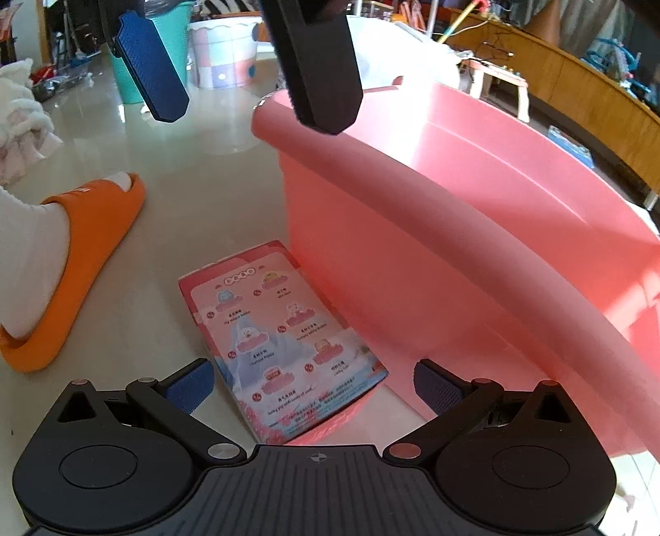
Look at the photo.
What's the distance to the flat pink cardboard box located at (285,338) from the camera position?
14.5 centimeters.
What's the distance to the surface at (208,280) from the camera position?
16.5 centimeters.
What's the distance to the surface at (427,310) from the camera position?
13.6 centimeters.
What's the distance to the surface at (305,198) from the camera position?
16.2 centimeters.
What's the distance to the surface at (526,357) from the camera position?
10.4 centimeters.
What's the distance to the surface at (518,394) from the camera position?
7.5 centimeters.
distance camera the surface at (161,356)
20.5 centimeters.
